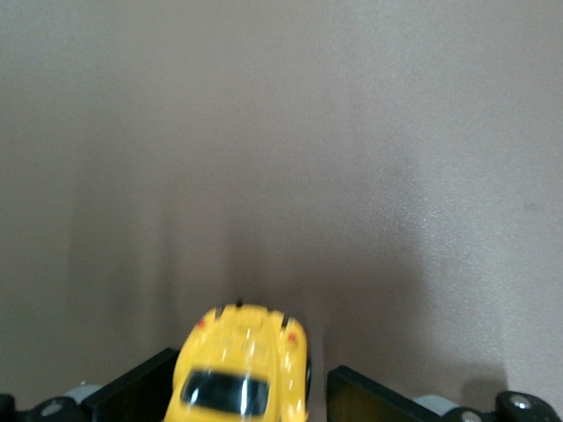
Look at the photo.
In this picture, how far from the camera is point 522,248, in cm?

12 cm

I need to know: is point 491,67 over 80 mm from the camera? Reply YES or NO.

YES

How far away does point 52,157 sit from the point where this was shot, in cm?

16 cm

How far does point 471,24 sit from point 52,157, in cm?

19 cm

